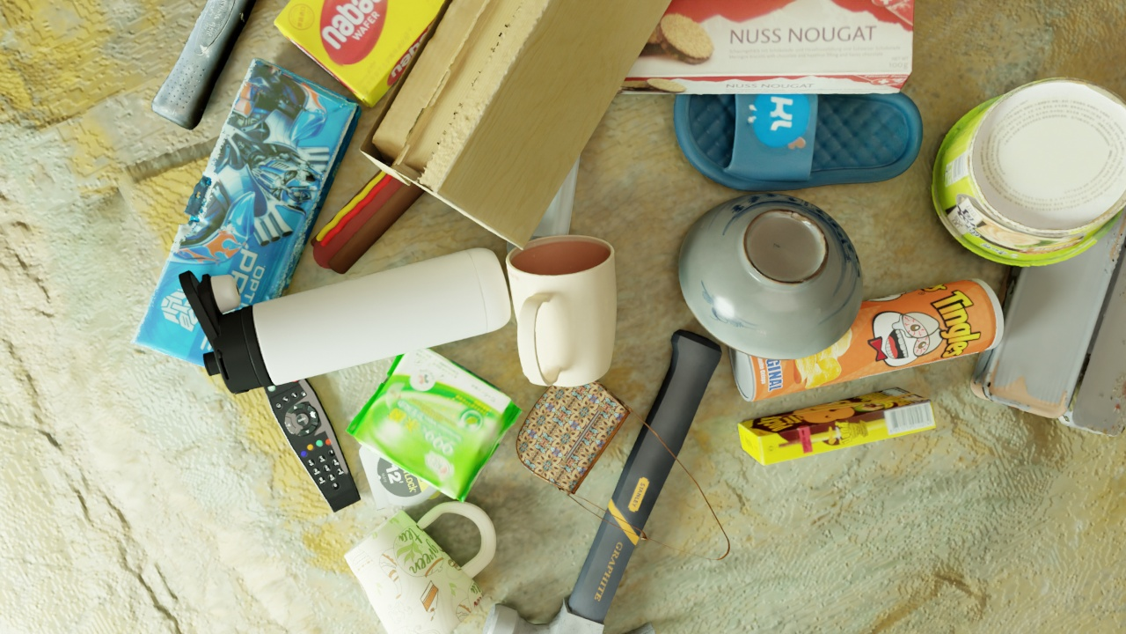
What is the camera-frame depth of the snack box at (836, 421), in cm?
68.2
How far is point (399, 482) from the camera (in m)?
0.676
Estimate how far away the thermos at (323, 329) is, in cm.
62.5
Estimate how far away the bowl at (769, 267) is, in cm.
64.0
